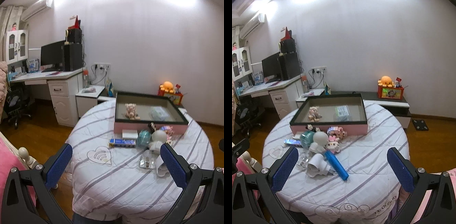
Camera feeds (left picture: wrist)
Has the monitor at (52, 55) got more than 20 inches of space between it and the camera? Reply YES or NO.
YES
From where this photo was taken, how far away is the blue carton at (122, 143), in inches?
about 11.8 inches
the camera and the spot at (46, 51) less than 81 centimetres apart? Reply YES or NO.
NO
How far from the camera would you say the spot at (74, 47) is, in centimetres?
about 108.8 centimetres
